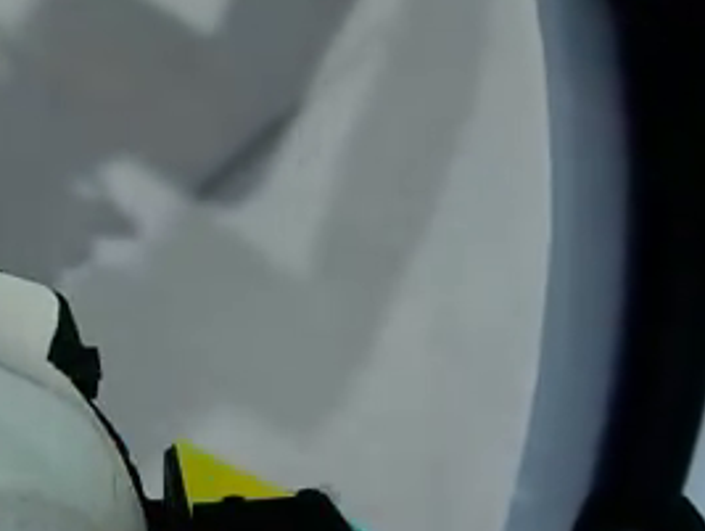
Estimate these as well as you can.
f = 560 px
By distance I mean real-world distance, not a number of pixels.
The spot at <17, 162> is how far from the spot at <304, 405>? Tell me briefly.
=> About 285 millimetres apart.
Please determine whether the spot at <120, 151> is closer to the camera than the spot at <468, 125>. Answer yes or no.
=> yes
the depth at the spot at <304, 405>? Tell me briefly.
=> It's roughly 442 millimetres from the lens.
